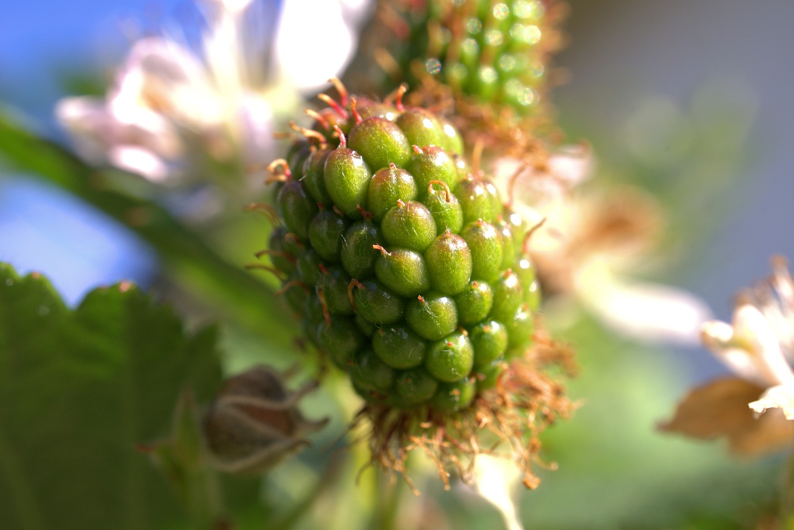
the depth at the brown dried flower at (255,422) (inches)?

About 2.5 inches

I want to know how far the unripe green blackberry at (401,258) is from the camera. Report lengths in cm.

About 5.8 centimetres

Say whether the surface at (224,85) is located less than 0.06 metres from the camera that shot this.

No

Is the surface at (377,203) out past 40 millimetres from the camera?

Yes

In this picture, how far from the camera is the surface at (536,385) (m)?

About 0.067 metres

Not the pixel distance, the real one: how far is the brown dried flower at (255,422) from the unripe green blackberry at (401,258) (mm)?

About 14 millimetres

